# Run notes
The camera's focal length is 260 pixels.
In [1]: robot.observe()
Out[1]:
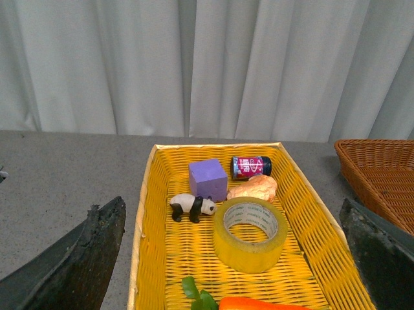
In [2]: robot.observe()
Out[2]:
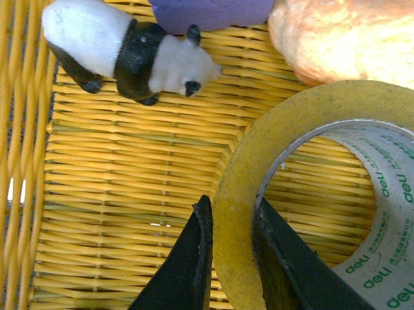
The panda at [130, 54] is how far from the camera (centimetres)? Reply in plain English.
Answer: Estimated at 10.3 centimetres.
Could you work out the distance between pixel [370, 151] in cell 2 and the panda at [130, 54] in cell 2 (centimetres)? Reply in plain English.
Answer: Close to 12.2 centimetres.
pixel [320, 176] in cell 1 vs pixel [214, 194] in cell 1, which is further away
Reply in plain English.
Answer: That's pixel [320, 176] in cell 1.
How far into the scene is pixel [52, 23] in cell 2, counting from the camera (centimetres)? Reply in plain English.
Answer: Its depth is about 10.3 centimetres.
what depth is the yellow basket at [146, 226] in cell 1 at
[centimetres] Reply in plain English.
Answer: Estimated at 36.6 centimetres.
